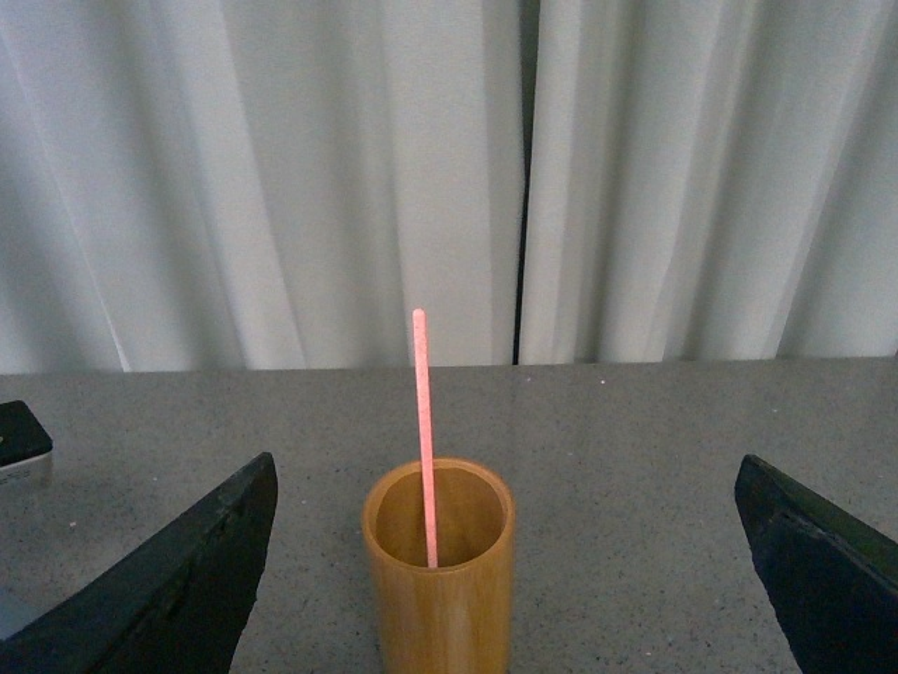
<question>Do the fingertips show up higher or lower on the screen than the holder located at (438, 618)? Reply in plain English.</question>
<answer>In the picture, the fingertips appear higher than the holder located at (438, 618).</answer>
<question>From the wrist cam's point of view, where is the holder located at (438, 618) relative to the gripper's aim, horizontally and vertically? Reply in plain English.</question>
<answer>In the wrist camera view, aligning the jaws with the holder located at (438, 618) takes a move of 0.5 inches left and 7.2 inches down.</answer>
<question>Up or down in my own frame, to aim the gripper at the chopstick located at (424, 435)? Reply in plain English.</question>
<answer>For pointing at the chopstick located at (424, 435), the required vertical shift in the gripper's own frame is down.</answer>
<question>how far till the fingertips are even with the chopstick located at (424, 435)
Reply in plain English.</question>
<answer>The remaining forward travel before the fingers are even with the chopstick located at (424, 435) is 6.6 inches.</answer>
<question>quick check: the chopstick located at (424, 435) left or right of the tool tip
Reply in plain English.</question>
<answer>Horizontally, the chopstick located at (424, 435) is offset from the gripper to the left.</answer>
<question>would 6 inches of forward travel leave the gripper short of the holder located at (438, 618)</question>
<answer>no</answer>
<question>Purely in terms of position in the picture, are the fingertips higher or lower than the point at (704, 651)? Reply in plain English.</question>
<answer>The fingertips are higher in the picture.</answer>
